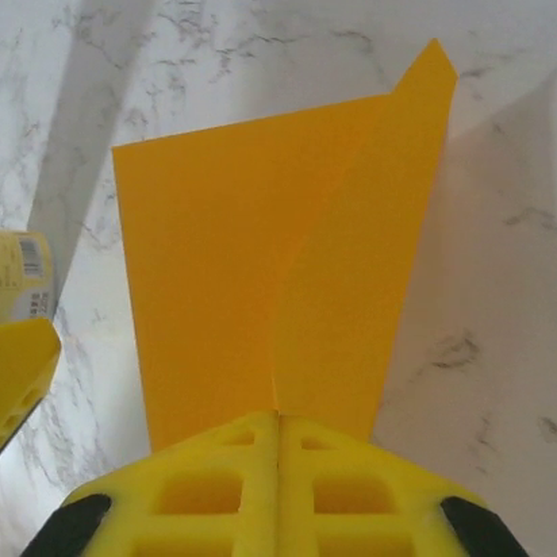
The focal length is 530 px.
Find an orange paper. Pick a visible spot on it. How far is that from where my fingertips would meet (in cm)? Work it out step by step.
Where the fingertips would meet: at (278, 442), depth ≈ 9.3 cm
Orange paper: at (271, 229), depth ≈ 11.9 cm
Ahead = object depth - fingertip depth = 11.9 - 9.3 = 2.6 cm
Right of the fingertips ≈ -0.2 cm
Down from the fingertips ≈ -3.8 cm
Distance = √(ahead² + right² + down²) = √(2.6² + (-0.2)² + (-3.8)²) = 4.6 cm
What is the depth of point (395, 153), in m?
0.122
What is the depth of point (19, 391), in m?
0.210
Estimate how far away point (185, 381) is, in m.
0.123
